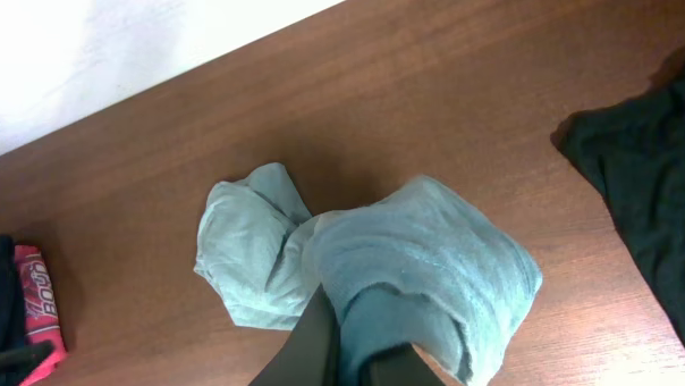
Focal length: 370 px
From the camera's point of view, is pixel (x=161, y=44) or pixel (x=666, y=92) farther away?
pixel (x=161, y=44)
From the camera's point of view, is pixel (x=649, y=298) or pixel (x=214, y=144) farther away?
pixel (x=214, y=144)
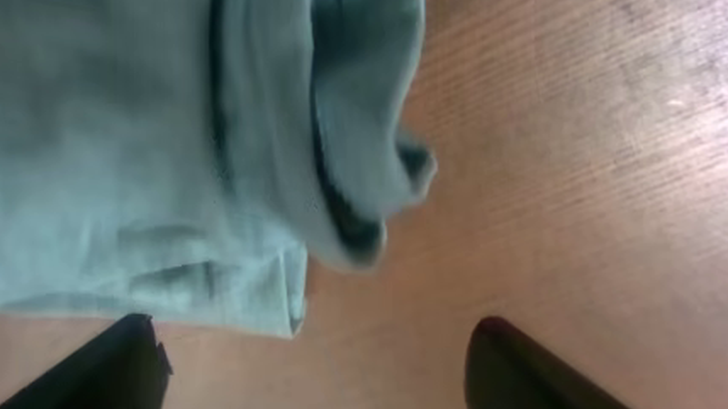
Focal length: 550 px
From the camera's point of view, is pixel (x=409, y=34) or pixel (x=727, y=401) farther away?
pixel (x=727, y=401)
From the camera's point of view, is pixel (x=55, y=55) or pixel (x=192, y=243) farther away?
pixel (x=192, y=243)
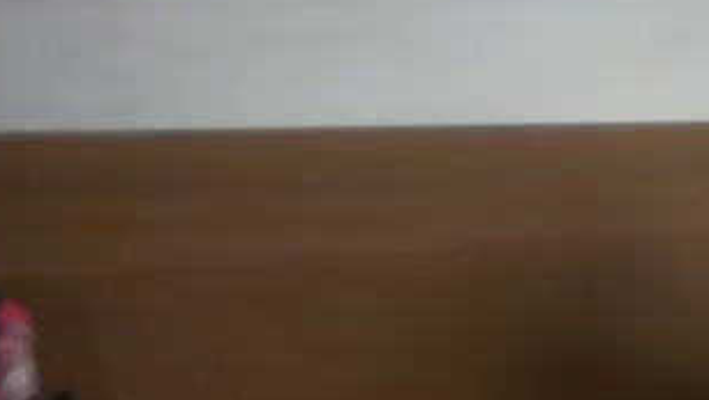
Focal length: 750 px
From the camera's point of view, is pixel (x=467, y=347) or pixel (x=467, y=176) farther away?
pixel (x=467, y=176)
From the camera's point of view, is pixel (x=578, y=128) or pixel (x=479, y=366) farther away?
pixel (x=578, y=128)
